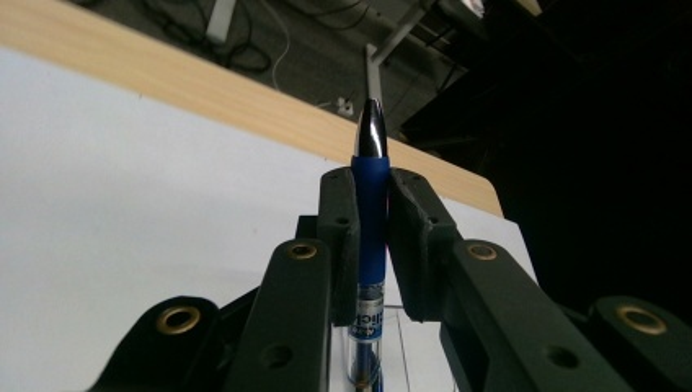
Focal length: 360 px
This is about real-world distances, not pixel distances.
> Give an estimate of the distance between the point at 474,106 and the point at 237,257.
I'd say 1.239 meters.
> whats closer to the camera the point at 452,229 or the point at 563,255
The point at 452,229 is in front.
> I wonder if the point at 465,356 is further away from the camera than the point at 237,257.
No.
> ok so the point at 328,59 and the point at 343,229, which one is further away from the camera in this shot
The point at 328,59 is the more distant one.
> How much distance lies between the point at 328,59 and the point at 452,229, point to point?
1.645 meters or so.
